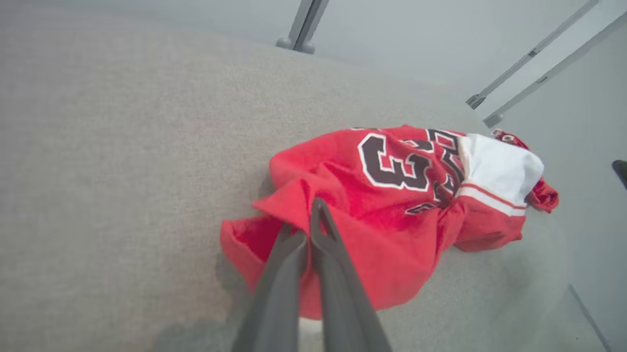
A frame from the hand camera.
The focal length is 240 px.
- Locate the garment and estimate the distance from the camera (m). (Use "none" if it's out of view.)
= (392,196), 0.184 m
- What is the depth value of the surface at (234,158), in m?
= 0.206
